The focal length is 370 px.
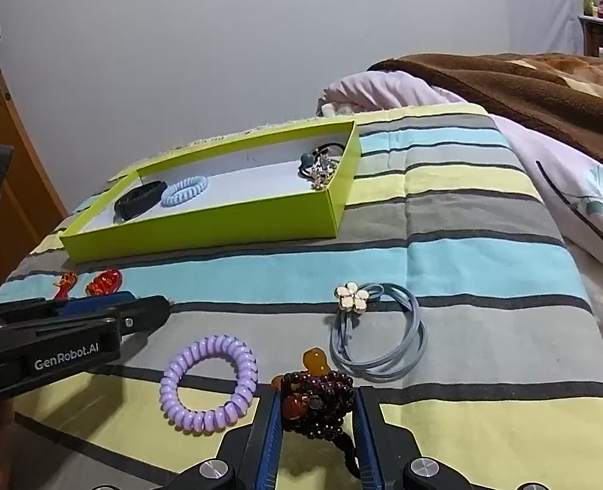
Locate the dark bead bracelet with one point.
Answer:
(317,394)

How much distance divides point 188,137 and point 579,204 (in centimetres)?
131.0

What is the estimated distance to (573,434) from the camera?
0.095m

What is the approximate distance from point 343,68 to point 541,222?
134.4 cm

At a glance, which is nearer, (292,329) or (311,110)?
(292,329)

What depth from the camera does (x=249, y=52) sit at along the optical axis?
1.234m

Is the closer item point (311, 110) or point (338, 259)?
point (338, 259)

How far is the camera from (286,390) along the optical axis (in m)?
0.112

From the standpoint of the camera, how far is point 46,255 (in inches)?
15.03

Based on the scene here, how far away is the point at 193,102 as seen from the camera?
4.174 ft

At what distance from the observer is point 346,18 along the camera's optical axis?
124.2 centimetres

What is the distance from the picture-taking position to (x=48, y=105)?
1.091 meters

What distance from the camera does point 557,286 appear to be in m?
0.154

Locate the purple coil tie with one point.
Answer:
(206, 383)

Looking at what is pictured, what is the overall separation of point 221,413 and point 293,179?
0.228m

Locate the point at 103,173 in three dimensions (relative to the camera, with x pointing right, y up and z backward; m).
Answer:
(-0.778, 0.312, -1.296)

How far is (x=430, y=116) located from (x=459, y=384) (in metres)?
0.353

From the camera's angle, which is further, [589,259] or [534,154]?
[534,154]

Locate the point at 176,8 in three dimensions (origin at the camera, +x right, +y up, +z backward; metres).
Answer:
(-0.444, 0.873, -1.071)
